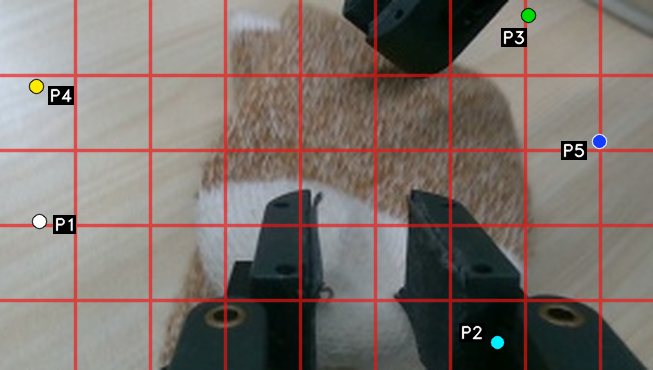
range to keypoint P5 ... 10.2 inches.
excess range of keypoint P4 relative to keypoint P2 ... 6.4 inches.
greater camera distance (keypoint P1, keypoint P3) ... Keypoint P3.
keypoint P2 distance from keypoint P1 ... 7.0 inches.
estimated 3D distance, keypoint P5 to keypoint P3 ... 4.3 inches.
